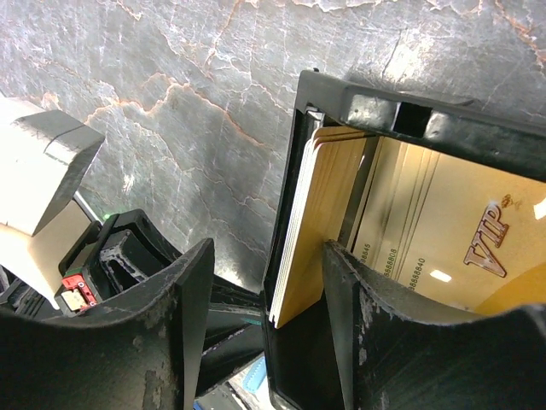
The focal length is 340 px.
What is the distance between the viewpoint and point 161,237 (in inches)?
7.47

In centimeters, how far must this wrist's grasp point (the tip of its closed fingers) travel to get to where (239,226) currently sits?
7.6

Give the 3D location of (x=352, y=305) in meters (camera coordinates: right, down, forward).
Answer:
(0.023, 0.028, 0.093)

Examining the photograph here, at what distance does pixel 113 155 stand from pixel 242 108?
14.6 centimetres

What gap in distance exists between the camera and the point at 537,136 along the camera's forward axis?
6.3cm

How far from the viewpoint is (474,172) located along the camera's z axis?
5.10 inches

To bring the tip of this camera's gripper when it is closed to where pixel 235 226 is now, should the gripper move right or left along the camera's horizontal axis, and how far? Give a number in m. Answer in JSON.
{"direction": "left", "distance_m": 0.022}

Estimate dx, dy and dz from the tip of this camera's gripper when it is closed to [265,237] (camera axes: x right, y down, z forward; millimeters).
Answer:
(-2, 2, 63)

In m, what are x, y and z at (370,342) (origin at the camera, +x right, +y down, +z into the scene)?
(0.023, 0.032, 0.078)

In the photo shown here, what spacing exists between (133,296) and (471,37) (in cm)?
14.8

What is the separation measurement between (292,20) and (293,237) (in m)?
0.11

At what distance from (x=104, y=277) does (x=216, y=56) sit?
13.5 cm

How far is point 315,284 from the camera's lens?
159 millimetres

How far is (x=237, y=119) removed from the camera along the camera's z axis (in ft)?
0.65

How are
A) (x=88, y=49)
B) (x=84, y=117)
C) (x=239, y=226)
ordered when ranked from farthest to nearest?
(x=84, y=117) → (x=88, y=49) → (x=239, y=226)

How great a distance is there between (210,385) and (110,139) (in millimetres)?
207

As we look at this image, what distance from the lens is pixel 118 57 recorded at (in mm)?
244

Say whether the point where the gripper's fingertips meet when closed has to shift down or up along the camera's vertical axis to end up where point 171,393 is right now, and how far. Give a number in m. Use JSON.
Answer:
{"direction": "down", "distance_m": 0.029}

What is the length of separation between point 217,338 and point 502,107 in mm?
174

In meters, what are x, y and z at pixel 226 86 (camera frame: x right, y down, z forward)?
(-0.027, -0.071, 0.197)

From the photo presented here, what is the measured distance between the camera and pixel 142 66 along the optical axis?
232 millimetres

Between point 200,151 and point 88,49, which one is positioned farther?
point 88,49

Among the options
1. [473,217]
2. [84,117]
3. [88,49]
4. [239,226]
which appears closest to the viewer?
[473,217]

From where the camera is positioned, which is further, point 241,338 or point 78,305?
point 241,338

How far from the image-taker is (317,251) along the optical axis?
14.5cm

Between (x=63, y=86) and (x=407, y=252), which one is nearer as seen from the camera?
(x=407, y=252)

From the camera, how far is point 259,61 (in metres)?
0.18
